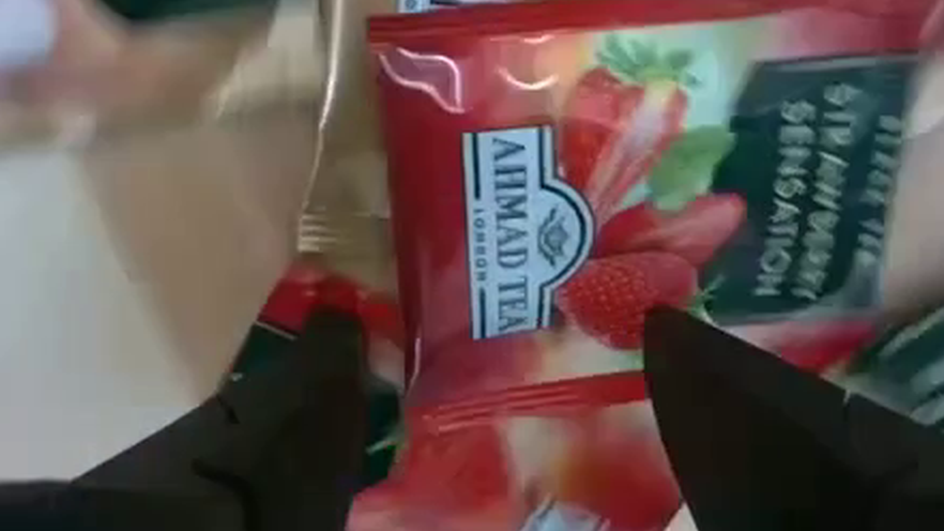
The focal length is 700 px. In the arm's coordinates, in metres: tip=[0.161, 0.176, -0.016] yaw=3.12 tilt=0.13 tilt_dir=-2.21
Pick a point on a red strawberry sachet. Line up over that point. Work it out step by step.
Red strawberry sachet: at (611, 210)
Where the gripper would land: (508, 332)
Offset right in the image ≈ 0.013 m
Offset up in the image ≈ 0.021 m
Image right, in the arm's axes = (cos(yaw), sin(yaw)) = (cos(3.12), sin(3.12)) = (-1.000, 0.022)
Image up, in the arm's axes = (-sin(yaw), cos(yaw)) = (-0.022, -1.000)
Move = offset right · image right + offset up · image up = 0.013 · (-1.000, 0.022) + 0.021 · (-0.022, -1.000) = (-0.013, -0.021) m
New position = tip + move = (0.161, 0.176) + (-0.013, -0.021) = (0.148, 0.155) m
Length of the move = √((-0.013)² + (-0.021)²) = 0.025 m
Lined up to begin with (within 0.02 m)? 0.025 ≥ 0.02, so no
